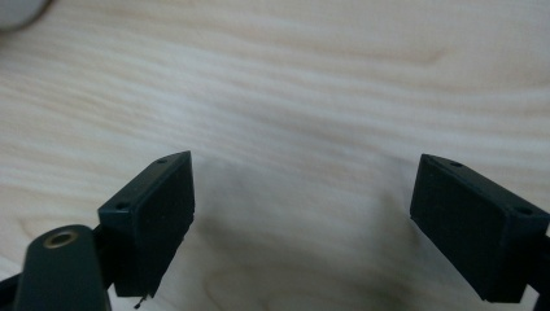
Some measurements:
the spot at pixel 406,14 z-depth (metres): 0.148
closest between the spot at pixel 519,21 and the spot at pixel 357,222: spot at pixel 357,222
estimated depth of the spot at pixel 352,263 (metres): 0.102
